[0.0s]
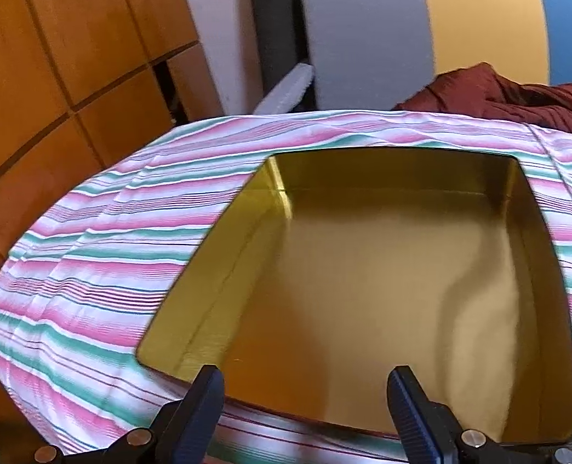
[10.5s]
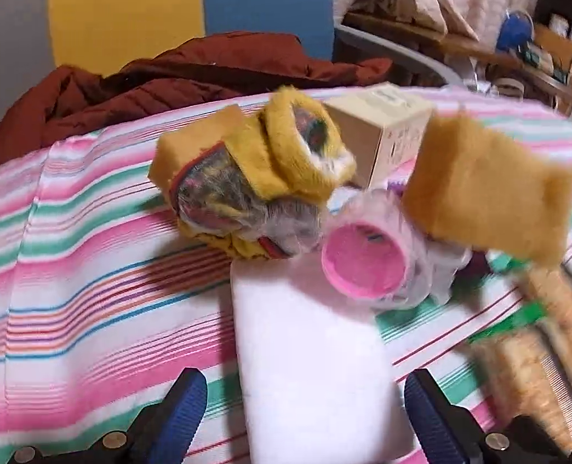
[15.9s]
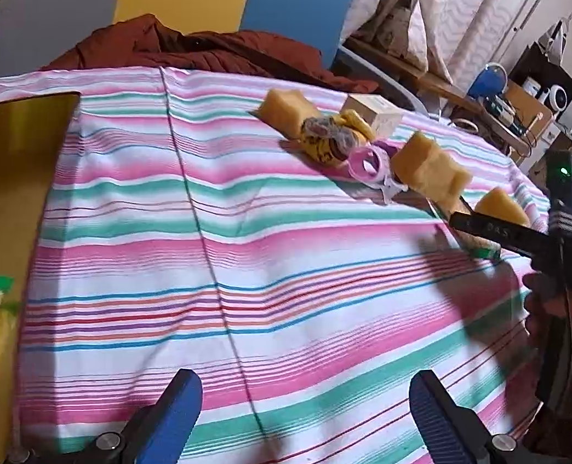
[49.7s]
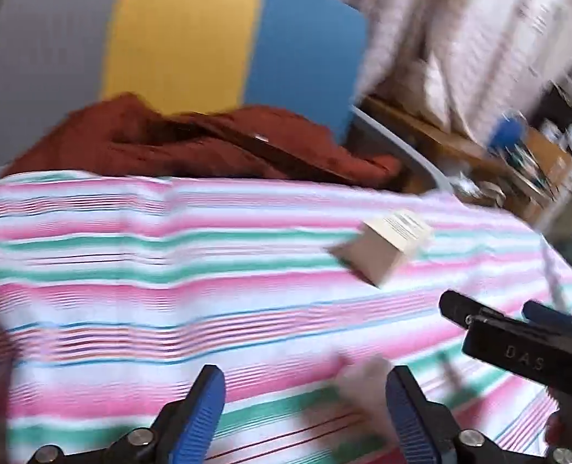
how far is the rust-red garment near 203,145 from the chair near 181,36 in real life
46.2 cm
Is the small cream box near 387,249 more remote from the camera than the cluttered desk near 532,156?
no
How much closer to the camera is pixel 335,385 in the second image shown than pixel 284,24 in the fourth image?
71.5 cm
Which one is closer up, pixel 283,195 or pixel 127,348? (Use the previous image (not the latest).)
pixel 127,348
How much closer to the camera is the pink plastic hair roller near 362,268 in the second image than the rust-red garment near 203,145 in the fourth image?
37.5 cm
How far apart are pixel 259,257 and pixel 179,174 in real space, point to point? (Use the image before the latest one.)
9.9 cm
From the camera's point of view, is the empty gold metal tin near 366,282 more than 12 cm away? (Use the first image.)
yes
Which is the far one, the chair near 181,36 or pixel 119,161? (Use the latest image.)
the chair near 181,36
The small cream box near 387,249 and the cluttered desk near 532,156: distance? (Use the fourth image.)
205.2 cm
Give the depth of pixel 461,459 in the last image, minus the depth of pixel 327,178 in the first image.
-31.1 cm
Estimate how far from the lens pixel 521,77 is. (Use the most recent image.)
146.6 cm
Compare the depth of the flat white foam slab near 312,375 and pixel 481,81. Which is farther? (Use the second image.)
pixel 481,81
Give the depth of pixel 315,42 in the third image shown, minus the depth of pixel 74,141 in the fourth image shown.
59.4 cm
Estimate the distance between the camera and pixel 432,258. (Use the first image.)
26.3 cm
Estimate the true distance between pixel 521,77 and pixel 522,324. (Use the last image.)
207.9 cm
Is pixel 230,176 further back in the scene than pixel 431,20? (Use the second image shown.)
no
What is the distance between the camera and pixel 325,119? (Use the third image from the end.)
13.0 cm
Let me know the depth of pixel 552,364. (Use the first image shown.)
15.0 cm
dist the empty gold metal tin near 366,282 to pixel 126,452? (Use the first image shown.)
22.7 cm
